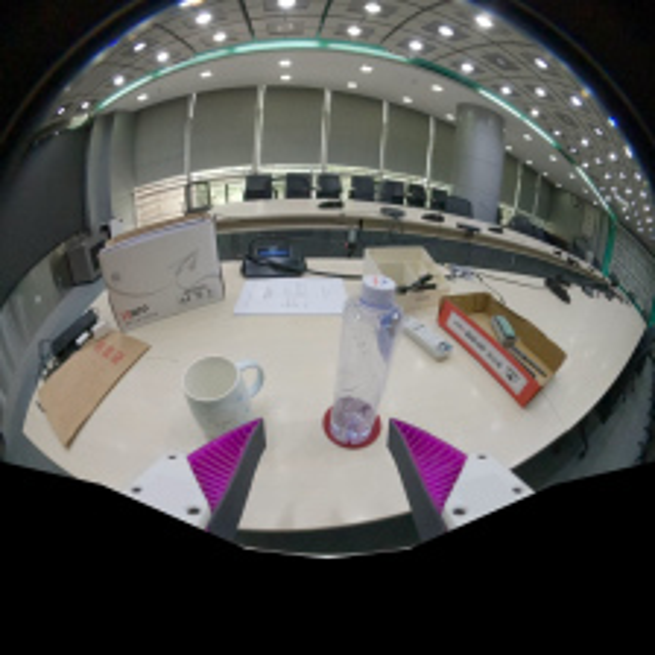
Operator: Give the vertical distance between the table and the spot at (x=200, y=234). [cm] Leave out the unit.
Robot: 19.6
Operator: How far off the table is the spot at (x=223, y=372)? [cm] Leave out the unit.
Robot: 7.7
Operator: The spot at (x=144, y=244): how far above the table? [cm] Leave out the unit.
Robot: 20.7
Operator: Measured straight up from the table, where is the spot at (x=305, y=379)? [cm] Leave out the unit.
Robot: 0.0
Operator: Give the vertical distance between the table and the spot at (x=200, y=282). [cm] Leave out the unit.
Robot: 7.1
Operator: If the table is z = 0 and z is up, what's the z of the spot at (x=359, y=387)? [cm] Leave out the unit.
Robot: 13.0
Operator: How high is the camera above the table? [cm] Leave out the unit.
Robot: 33.5
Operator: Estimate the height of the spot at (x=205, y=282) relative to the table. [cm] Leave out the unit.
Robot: 6.7
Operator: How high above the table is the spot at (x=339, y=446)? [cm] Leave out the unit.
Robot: 0.0
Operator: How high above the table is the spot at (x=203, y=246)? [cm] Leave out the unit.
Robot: 16.3
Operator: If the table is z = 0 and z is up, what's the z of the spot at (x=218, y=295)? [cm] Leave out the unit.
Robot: 2.1
